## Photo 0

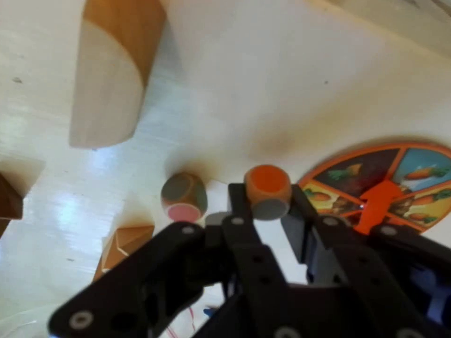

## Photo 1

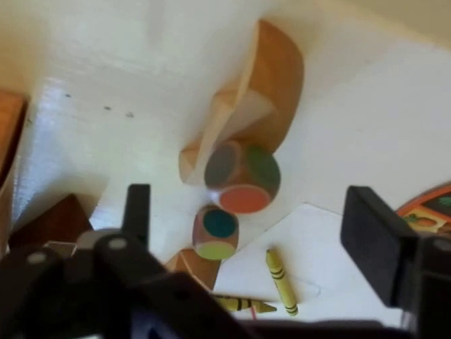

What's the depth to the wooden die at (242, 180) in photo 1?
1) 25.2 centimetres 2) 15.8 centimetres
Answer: 2
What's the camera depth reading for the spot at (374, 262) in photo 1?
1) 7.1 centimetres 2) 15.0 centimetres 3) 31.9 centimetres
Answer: 2
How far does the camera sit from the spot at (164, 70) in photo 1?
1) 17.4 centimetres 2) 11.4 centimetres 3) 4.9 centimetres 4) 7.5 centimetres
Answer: 1
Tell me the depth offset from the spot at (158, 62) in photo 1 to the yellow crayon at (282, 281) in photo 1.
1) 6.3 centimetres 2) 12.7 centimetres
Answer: 2
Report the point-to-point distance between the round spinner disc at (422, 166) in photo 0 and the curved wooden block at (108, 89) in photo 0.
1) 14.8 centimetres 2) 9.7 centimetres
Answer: 1
